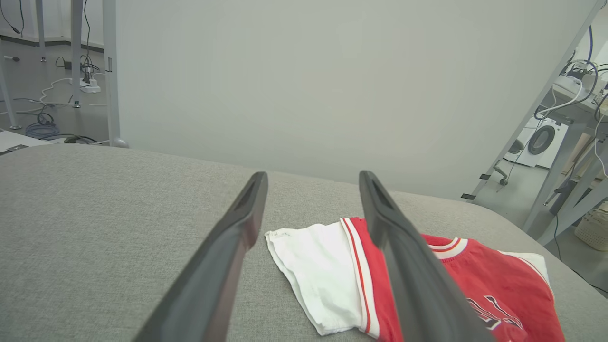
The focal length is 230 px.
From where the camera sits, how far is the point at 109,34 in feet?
1.67

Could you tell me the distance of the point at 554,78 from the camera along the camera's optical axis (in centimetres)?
66.9

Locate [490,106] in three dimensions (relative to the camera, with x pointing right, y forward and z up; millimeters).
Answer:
(572, 693, 175)

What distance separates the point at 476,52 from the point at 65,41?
11.248ft

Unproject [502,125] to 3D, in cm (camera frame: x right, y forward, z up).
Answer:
(64.2, 73.0, 12.1)

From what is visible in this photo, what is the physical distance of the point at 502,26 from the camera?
1.928 ft

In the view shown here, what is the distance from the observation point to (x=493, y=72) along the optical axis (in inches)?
25.39

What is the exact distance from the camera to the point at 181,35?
0.53m

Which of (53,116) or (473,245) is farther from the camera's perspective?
(53,116)

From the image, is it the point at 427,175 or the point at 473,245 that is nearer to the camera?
the point at 473,245

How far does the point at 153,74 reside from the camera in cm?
56.0

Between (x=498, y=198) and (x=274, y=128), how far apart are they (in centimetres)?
209.3

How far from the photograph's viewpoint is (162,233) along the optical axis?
256 millimetres

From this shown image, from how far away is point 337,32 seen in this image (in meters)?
0.56

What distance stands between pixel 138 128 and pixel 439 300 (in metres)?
0.75

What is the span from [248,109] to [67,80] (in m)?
1.74

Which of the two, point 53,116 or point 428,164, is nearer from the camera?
point 428,164

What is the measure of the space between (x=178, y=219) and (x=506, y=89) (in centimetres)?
90.3

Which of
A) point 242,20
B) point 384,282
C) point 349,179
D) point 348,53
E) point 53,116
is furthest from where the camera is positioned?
point 53,116

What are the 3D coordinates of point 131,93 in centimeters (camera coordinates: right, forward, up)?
(-43.5, 57.6, 17.6)

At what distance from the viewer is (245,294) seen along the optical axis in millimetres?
222

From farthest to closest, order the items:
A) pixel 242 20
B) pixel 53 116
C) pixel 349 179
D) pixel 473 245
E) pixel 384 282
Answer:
pixel 53 116, pixel 349 179, pixel 242 20, pixel 473 245, pixel 384 282

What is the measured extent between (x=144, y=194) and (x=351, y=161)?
56.5 cm
